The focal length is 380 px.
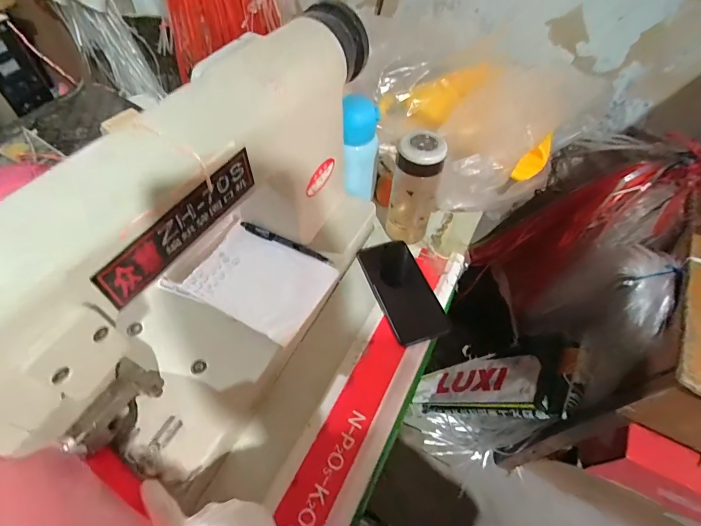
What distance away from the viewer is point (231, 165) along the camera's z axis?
1.110ft

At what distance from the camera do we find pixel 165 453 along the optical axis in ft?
1.25

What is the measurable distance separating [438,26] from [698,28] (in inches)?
17.04

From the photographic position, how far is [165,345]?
1.485 feet

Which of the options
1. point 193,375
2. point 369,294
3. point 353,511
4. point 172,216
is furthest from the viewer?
point 369,294

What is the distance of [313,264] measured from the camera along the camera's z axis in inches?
20.30

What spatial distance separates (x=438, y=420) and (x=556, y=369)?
1.236 feet

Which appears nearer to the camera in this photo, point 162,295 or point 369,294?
point 162,295

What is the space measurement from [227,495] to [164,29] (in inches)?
37.57

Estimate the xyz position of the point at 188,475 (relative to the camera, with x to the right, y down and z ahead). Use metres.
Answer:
(-0.159, 0.208, 0.376)

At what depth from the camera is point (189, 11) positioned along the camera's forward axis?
815 mm

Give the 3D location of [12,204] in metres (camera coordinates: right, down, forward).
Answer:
(-0.220, -0.038, 0.251)

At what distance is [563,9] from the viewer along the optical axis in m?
0.70

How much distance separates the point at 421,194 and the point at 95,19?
1.23 m

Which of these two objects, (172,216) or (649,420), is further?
(649,420)

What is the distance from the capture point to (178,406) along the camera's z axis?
41.4cm

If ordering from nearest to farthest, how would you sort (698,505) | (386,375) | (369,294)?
(386,375)
(369,294)
(698,505)

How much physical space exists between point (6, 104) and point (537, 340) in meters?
1.77

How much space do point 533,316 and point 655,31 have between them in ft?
2.16

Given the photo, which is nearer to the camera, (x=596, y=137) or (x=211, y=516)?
(x=211, y=516)

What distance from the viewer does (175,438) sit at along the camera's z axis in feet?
1.28

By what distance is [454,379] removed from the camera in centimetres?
106.1

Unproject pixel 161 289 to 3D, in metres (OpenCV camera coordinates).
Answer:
(-0.242, 0.034, 0.491)
